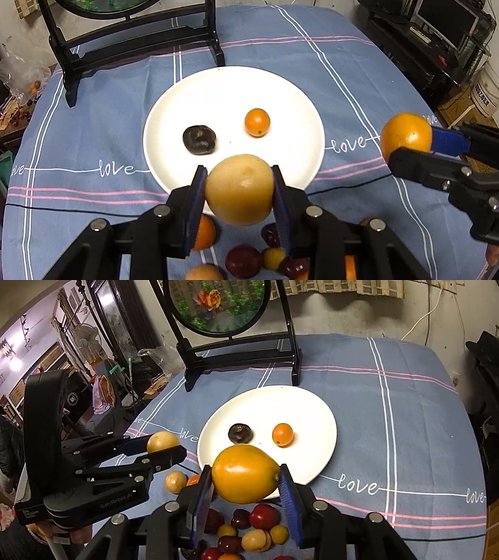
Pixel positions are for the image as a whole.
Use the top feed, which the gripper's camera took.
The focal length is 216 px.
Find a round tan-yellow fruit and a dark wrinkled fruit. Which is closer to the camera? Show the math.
Round tan-yellow fruit: pixel (239, 189), depth ≈ 9.4 cm
Dark wrinkled fruit: pixel (199, 139), depth ≈ 28.6 cm
Depths: 9.4 < 28.6
Closer: round tan-yellow fruit
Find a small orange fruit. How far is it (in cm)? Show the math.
Pixel: (257, 121)
Edges: (257, 108), (257, 137)
Apparent size = 137 - 108 = 29 px
Real size ≈ 4.1 cm
Distance = focal length · real size / apparent size = 216 · 4.1 / 29 = 30.5 cm
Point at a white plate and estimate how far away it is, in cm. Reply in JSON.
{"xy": [293, 104], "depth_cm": 34.0}
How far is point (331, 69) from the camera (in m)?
0.42
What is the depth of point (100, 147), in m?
0.29
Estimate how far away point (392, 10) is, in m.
0.85
